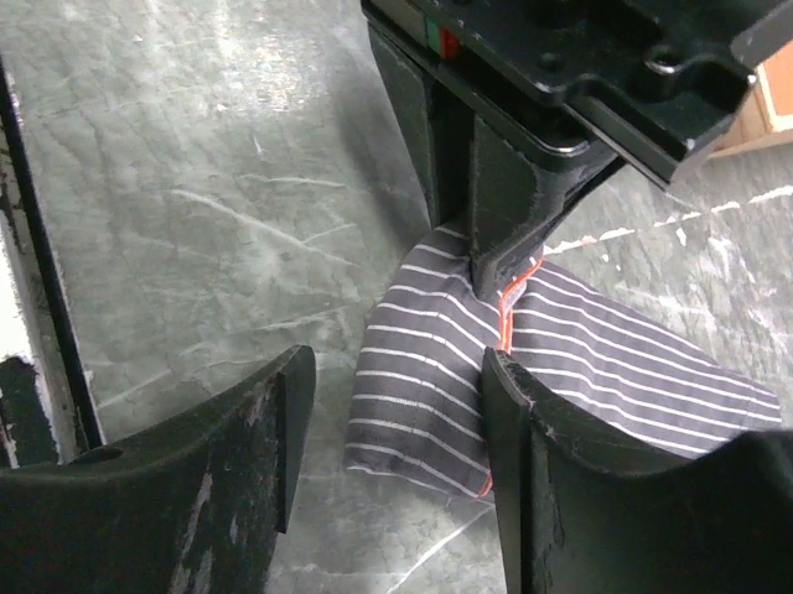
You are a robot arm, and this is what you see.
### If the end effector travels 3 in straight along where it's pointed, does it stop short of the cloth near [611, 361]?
nope

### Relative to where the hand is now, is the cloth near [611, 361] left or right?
right

